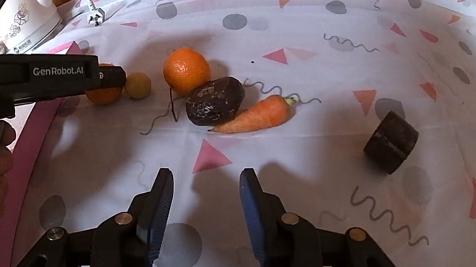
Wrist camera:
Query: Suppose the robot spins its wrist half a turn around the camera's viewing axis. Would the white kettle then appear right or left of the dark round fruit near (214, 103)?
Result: right
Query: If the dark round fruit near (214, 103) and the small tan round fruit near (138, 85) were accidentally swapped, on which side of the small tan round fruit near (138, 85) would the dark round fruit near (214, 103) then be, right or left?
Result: left
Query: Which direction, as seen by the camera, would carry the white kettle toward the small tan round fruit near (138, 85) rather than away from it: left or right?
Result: right
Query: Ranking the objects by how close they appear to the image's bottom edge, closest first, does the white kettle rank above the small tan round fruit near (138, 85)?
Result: no
